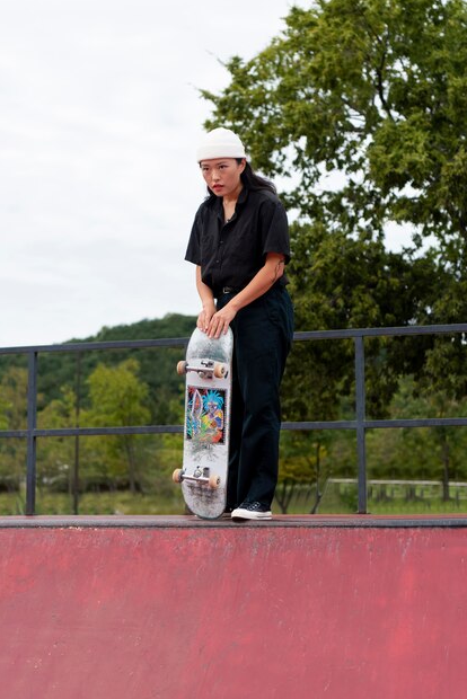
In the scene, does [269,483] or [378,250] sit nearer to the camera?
[269,483]

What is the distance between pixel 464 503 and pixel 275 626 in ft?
205

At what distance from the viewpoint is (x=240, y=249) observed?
527 centimetres

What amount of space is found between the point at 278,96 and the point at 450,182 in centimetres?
575

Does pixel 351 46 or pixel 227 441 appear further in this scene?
pixel 351 46

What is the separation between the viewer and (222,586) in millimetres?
4992

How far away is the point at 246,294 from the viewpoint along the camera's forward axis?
519 cm

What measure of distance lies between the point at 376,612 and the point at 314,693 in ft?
1.52

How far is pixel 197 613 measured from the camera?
4.93 metres

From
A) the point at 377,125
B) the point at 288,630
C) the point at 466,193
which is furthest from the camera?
the point at 377,125

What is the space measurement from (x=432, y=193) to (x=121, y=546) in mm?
16252

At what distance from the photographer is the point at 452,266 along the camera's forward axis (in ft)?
75.6

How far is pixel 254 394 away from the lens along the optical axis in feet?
17.2

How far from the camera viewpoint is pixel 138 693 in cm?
468

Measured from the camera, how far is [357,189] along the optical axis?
78.6 feet

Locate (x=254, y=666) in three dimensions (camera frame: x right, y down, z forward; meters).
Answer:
(0.09, 1.36, 4.62)

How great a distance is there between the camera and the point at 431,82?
73.3ft

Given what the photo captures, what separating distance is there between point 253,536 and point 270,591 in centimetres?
33

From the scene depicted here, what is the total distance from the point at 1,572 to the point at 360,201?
19.1m

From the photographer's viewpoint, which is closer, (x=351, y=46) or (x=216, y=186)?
(x=216, y=186)

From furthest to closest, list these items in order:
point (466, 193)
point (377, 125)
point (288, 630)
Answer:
1. point (377, 125)
2. point (466, 193)
3. point (288, 630)

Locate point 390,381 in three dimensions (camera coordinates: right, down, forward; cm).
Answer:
(334, 68, 2280)

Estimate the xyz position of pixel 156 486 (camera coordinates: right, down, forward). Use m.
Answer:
(-5.63, 9.99, 78.44)
